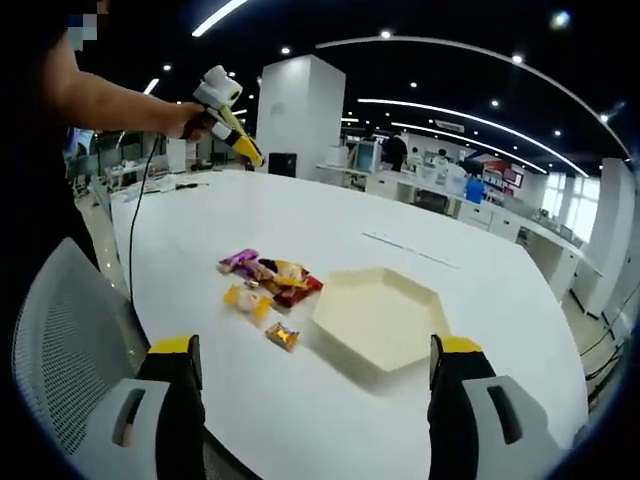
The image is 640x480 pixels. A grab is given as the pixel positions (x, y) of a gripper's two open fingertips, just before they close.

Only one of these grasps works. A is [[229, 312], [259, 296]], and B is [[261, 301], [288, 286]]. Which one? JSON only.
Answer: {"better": "A", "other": "too_narrow"}

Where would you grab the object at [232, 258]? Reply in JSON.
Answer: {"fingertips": [[229, 312], [266, 294]]}

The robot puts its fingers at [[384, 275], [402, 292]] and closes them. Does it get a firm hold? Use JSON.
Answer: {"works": false, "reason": "slips"}

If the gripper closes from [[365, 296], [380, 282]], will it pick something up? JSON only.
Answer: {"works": false, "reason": "misses"}

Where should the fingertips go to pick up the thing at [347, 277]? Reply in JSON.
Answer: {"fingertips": [[316, 290], [338, 299]]}

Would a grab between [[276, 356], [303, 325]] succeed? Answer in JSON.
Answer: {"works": false, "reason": "blocked"}

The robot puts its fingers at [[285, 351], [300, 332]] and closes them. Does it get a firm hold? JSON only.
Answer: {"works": false, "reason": "blocked"}

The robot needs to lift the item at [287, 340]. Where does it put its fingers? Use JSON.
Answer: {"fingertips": [[271, 345], [292, 327]]}

